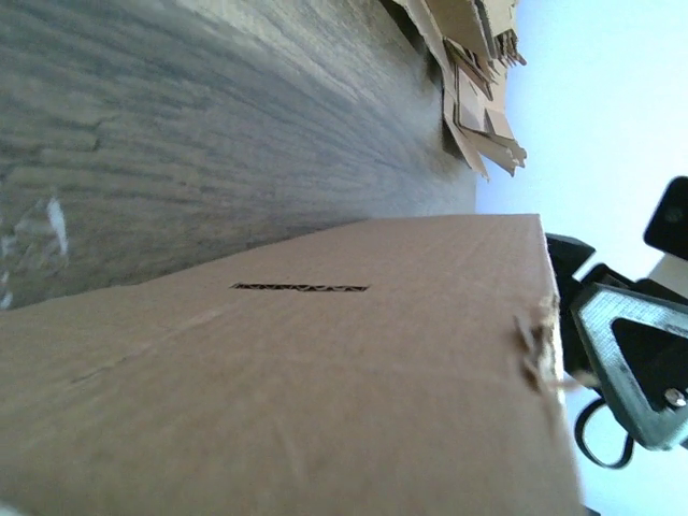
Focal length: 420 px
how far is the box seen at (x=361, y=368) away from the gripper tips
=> 1.5 in from the fingertips.
